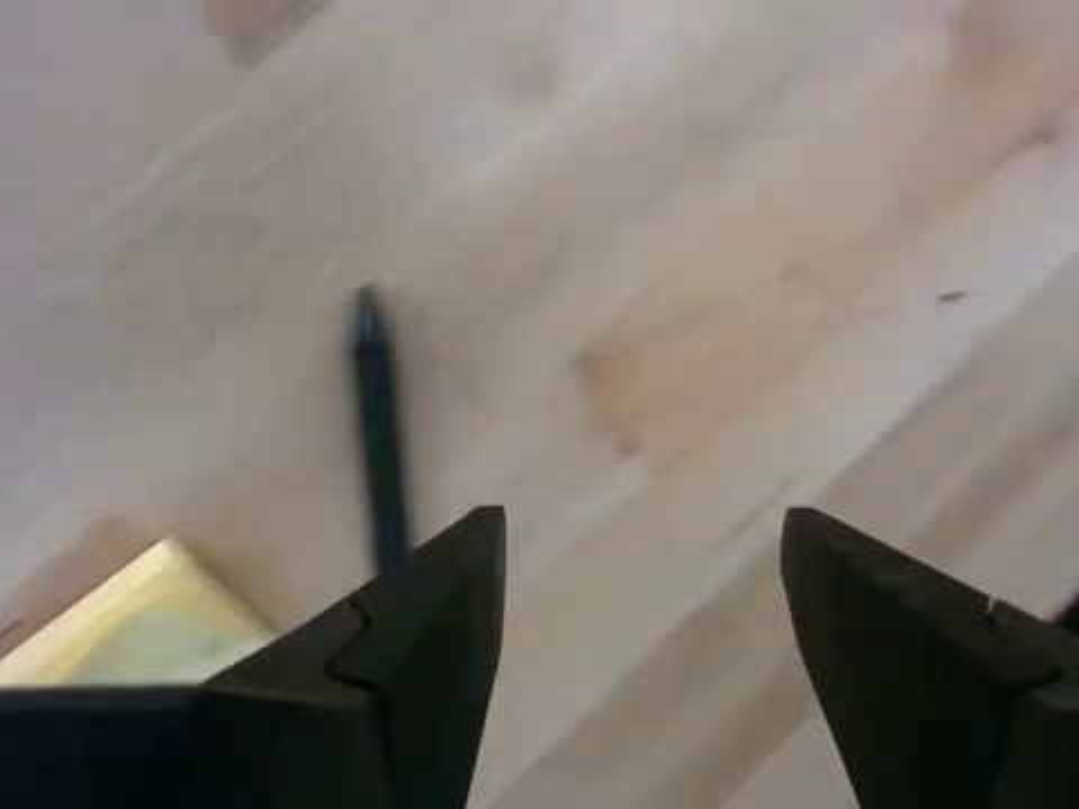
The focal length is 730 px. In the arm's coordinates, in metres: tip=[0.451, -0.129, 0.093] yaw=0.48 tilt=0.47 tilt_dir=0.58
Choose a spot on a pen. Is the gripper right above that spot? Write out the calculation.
Pen: pixel (378, 457)
Spot straight below the gripper: (491, 412)
Gap right in the picture ~ -0.026 m
Gap up in the picture ~ -0.007 m
Picture right, in the arm's axes = (cos(yaw), sin(yaw)) = (cos(0.48), sin(0.48)) = (0.887, 0.462)
Picture up, in the arm's axes = (-sin(yaw), cos(yaw)) = (-0.462, 0.887)
Move = gap right * picture right + gap up * picture up = -0.026 * (0.887, 0.462) + (-0.007) * (-0.462, 0.887) = (-0.020, -0.018) m
Target = tip + move = (0.451, -0.129) + (-0.020, -0.018) = (0.431, -0.147) m
Length of the move = sqrt((-0.020)**2 + (-0.018)**2) = 0.027 m
Lined up (within 0.02 m)? 0.027 >= 0.02, so no
